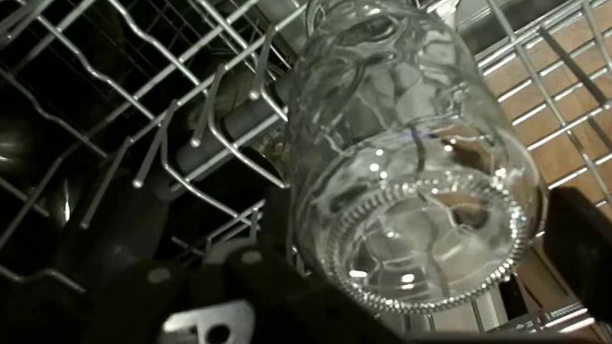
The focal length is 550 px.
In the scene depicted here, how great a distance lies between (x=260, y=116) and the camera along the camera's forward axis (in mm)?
329

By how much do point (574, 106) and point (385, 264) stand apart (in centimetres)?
26.5

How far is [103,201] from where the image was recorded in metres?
0.353

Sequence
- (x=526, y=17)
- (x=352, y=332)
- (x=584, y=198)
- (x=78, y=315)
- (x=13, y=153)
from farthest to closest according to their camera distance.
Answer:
(x=526, y=17) → (x=13, y=153) → (x=78, y=315) → (x=584, y=198) → (x=352, y=332)

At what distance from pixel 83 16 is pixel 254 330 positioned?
27.7cm

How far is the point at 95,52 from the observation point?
1.120 ft

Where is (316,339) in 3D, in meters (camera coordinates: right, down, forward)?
(0.002, 0.026, 0.087)

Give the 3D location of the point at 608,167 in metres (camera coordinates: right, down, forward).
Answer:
(0.213, -0.003, 0.380)

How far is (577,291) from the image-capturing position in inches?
5.65

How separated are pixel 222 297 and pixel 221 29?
0.241m

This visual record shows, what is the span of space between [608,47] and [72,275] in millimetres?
346

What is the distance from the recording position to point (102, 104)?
0.361 meters

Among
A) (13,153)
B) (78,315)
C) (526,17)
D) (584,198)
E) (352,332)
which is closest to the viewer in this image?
(352,332)

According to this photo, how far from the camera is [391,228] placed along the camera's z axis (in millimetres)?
146

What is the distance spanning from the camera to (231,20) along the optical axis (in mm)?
321

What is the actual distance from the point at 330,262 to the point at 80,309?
22.7cm

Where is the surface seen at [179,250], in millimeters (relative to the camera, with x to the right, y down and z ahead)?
(-92, 57, 406)

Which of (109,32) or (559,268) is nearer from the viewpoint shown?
(559,268)

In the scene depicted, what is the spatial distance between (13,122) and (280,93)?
0.178 metres

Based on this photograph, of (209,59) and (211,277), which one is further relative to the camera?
(209,59)

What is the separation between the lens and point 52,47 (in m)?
0.337

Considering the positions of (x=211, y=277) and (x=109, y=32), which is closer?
(x=211, y=277)

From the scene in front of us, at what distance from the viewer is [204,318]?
11.4 centimetres
